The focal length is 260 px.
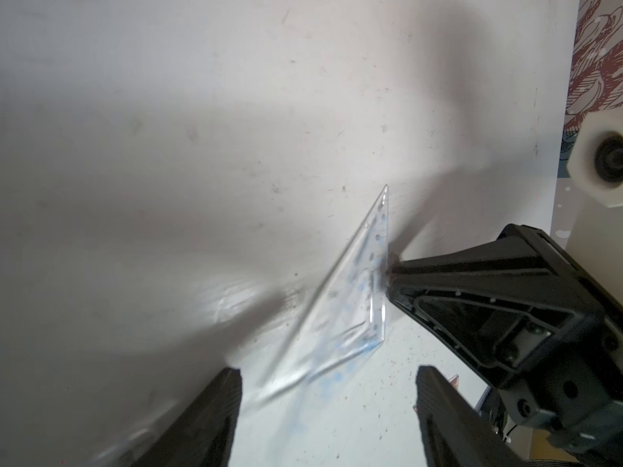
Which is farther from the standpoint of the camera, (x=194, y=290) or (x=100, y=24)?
(x=194, y=290)

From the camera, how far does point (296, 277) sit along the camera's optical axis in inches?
4.35

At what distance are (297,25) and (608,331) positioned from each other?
170 millimetres

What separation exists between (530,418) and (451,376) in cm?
13.3

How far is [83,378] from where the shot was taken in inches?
2.90

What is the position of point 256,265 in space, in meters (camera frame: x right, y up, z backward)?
(-0.020, -0.011, -0.098)

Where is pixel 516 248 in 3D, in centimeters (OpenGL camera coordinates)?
(11.3, -0.8, -13.6)

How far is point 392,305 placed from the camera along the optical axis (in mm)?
161

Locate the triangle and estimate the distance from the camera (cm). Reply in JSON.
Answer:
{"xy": [359, 290], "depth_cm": 13.9}

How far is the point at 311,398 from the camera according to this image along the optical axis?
12.7cm

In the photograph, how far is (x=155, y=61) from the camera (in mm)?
70

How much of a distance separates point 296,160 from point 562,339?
13.8cm

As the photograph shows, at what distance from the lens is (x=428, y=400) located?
0.083m

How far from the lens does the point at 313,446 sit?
133 mm

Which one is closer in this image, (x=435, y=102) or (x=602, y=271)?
(x=602, y=271)

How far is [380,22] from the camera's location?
0.382 ft

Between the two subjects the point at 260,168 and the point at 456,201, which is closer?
the point at 260,168

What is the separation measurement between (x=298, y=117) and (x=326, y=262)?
0.191ft
